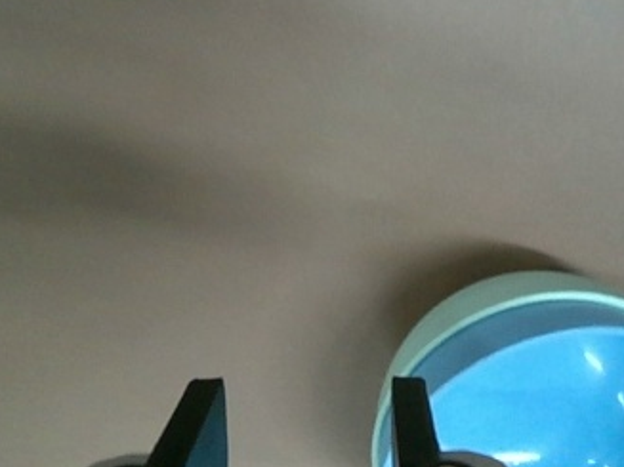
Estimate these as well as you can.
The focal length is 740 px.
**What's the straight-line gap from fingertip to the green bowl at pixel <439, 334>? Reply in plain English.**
Measured at the fingertips, my distance to the green bowl at pixel <439, 334> is 5 inches.

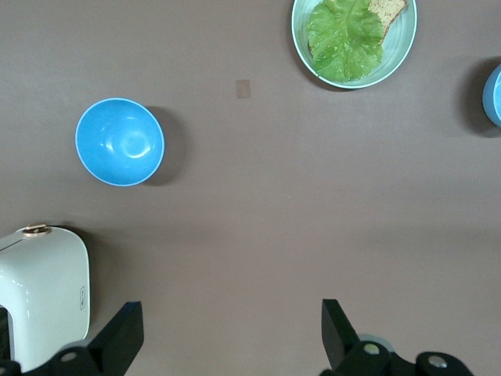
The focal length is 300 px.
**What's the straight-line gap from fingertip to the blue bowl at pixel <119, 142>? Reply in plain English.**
Measured at the fingertips, my distance to the blue bowl at pixel <119, 142> is 17 inches.

